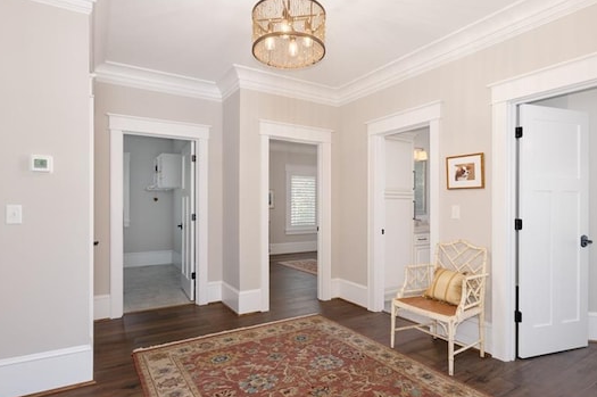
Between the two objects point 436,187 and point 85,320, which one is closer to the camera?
point 85,320

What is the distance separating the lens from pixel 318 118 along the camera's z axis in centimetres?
471

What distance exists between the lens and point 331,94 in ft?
15.6

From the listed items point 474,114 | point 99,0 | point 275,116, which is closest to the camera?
point 99,0

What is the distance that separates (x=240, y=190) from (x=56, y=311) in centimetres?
217

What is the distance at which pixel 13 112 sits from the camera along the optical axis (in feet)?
7.62

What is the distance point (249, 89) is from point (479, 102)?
2.45 meters

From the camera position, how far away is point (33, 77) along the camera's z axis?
7.87 feet

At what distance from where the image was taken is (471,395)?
2.29m

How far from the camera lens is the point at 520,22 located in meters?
2.84

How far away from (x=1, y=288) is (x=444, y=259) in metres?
3.53

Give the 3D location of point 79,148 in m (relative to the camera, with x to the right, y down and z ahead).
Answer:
(-1.59, -0.36, 2.52)

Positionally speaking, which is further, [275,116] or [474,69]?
[275,116]

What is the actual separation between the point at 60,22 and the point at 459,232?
3.63 m

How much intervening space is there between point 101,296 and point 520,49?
186 inches

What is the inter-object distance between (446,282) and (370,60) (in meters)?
2.41

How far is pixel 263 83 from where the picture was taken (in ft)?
13.9

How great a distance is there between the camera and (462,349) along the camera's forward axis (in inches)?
107

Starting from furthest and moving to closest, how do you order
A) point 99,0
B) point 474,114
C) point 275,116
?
point 275,116 → point 474,114 → point 99,0

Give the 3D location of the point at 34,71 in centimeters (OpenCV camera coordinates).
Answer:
(-181, -87, 240)

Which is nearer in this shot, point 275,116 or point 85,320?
point 85,320

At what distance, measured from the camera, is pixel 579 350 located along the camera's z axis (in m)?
3.03

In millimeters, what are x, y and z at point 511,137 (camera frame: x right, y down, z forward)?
(1748, -502, 2914)
